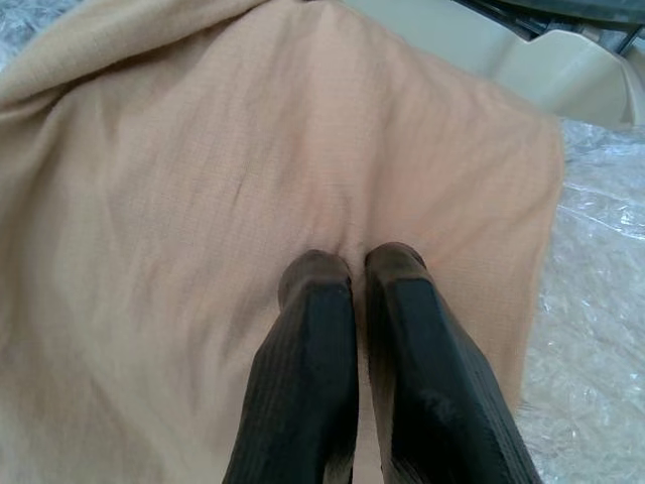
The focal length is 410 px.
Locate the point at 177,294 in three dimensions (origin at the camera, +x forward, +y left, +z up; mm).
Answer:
(107, 38, -15)

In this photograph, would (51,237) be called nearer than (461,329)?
No

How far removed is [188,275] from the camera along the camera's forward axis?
106 millimetres

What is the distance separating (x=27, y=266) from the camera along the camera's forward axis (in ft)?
0.38

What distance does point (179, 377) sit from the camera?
107 millimetres

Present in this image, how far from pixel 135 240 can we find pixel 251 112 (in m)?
0.05

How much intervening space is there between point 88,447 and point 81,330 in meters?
0.03

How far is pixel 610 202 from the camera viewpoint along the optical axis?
11.1 centimetres

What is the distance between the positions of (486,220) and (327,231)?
44 mm

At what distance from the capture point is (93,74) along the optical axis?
0.376ft

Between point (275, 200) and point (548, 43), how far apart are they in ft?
1.22

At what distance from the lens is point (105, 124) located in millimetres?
115

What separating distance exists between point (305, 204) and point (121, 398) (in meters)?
0.07

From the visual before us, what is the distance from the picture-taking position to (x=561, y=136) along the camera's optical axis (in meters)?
0.11

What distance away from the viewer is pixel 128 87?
0.380ft

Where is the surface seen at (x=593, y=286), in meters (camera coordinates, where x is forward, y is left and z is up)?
(0.109, -0.072, -0.013)

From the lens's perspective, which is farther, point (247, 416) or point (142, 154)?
point (142, 154)

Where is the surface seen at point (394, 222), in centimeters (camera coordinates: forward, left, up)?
(10.8, -1.9, 0.4)

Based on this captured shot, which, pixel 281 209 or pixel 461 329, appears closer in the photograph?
pixel 461 329

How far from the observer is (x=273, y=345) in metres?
0.07

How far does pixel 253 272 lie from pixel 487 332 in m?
0.06
